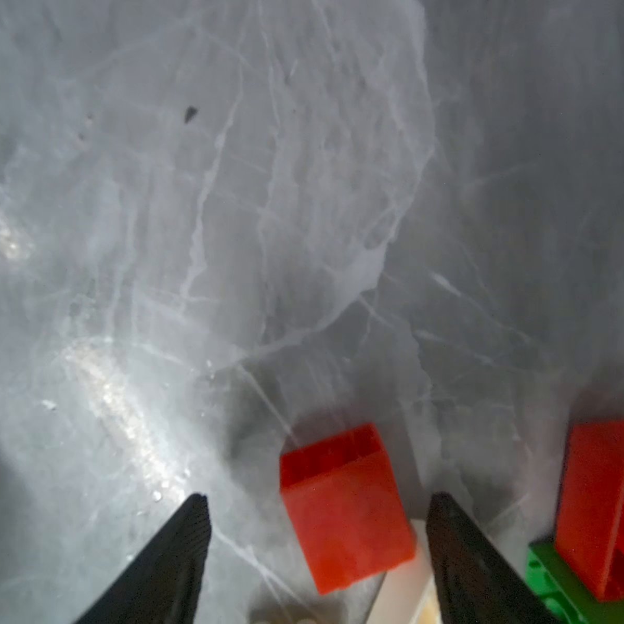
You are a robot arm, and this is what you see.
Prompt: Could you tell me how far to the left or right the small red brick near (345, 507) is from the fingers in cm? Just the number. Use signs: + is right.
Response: 0.6

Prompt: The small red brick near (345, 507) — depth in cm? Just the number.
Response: 9.7

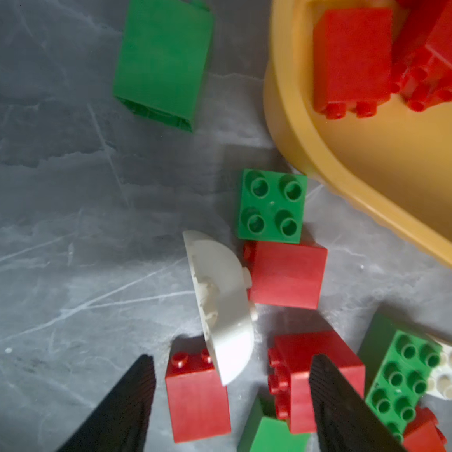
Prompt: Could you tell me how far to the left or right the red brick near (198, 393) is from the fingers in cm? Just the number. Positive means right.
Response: -2.0

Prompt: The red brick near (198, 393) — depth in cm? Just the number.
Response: 13.8

